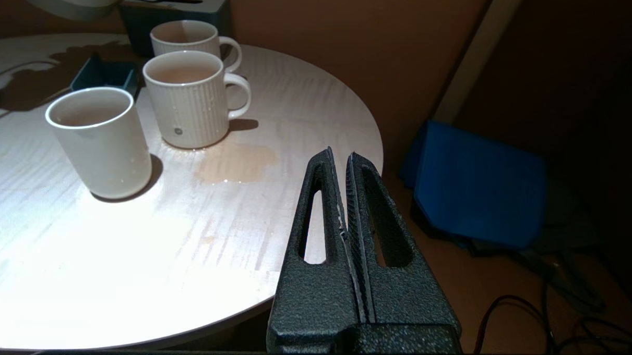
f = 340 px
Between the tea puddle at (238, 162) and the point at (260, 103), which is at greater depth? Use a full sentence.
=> Measured from the camera, the farther of the tea puddle at (238, 162) and the point at (260, 103) is the point at (260, 103).
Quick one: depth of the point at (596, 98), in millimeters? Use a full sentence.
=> The camera is separated from the point at (596, 98) by 718 millimeters.
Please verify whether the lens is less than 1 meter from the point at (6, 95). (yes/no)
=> yes
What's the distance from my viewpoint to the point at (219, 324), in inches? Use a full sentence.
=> The camera sees the point at (219, 324) at a depth of 11.0 inches.
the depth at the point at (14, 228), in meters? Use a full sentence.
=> The point at (14, 228) lies at roughly 0.322 meters from the camera.
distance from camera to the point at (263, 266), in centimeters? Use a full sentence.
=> The point at (263, 266) has a depth from the camera of 31.8 centimeters.
